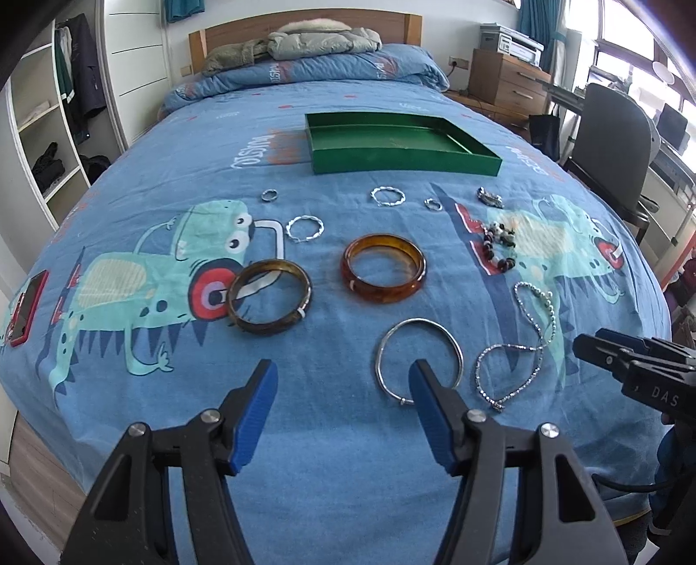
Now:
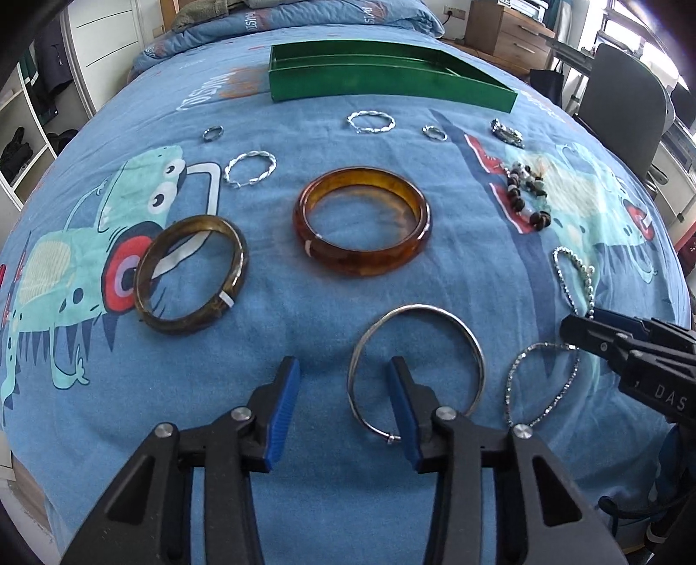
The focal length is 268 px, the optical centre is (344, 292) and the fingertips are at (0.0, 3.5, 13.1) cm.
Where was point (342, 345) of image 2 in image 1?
[373, 341]
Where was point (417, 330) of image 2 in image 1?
[418, 334]
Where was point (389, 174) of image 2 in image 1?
[400, 239]
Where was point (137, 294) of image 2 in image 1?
[231, 308]
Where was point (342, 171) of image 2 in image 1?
[370, 236]
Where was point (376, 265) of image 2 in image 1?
[393, 296]
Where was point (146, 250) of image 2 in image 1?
[234, 280]
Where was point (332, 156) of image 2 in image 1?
[362, 224]
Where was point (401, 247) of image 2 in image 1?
[407, 284]
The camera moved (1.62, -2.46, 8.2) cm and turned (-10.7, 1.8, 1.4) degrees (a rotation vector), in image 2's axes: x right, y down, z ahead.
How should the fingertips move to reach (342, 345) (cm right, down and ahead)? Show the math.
In image 1: (373, 341)
Lens distortion: small
Without the rotation = (373, 341) rotated by (10.7, -1.8, -1.4) degrees = (365, 290)
Disparity in y = 290 - 345 = -55 px
Pixels from centre = 290 - 292 = -2 px
Depth = (focal length * move down - pixels from centre * move ahead) / disparity = (268 * (-2.46) - (-2) * 8.2) / (-55) = (-659.28 - (-16.4)) / (-55) = -642.88 / (-55) = 11.7 cm
Right of the camera = (x - centre x) * depth / focal length = (342 - 344) * 11.7 / 268 = -0.1 cm
Down from the camera = (y - centre y) * depth / focal length = (345 - 292) * 11.7 / 268 = 2.3 cm
Offset = (right, down, depth) - fingertips = (-0.1, 2.3, 11.7) - (0.0, 3.5, 13.1) = (-0.1, -1.2, -1.4) cm
Between the fingers? maybe
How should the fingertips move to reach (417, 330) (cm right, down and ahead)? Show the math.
In image 1: (418, 334)
Lens distortion: small
Without the rotation = (418, 334) rotated by (10.7, -1.8, -1.4) degrees = (409, 282)
Disparity in y = 282 - 330 = -48 px
Pixels from centre = 282 - 292 = -10 px
Depth = (focal length * move down - pixels from centre * move ahead) / disparity = (268 * (-2.46) - (-10) * 8.2) / (-48) = (-659.28 - (-82)) / (-48) = -577.28 / (-48) = 12.0 cm
Right of the camera = (x - centre x) * depth / focal length = (417 - 344) * 12.0 / 268 = 3.3 cm
Down from the camera = (y - centre y) * depth / focal length = (330 - 292) * 12.0 / 268 = 1.7 cm
Offset = (right, down, depth) - fingertips = (3.3, 1.7, 12.0) - (0.0, 3.5, 13.1) = (3.3, -1.8, -1.1) cm
Between the fingers? no
